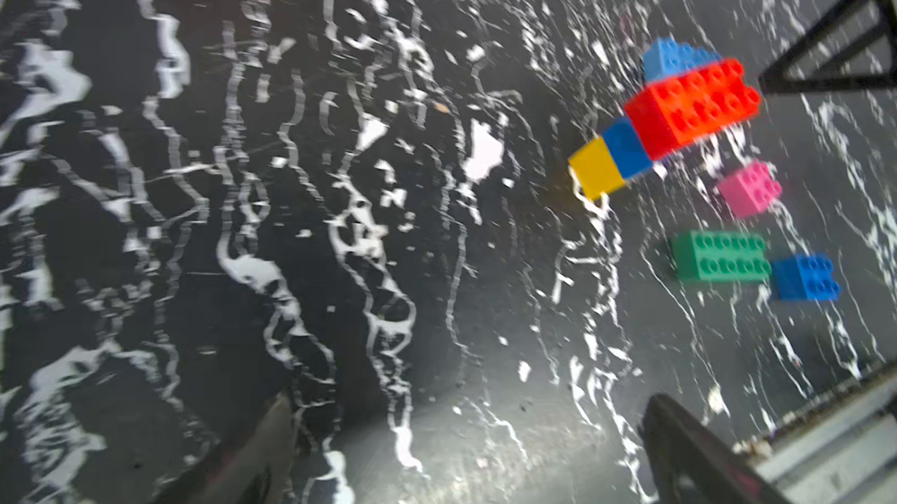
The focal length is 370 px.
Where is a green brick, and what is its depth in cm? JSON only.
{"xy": [714, 255], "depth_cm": 25.5}
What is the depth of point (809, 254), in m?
0.310
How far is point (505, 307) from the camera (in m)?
0.222
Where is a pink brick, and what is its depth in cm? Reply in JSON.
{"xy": [750, 190], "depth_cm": 28.3}
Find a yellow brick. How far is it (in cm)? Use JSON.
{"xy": [594, 165], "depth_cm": 24.5}
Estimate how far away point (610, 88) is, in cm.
29.7
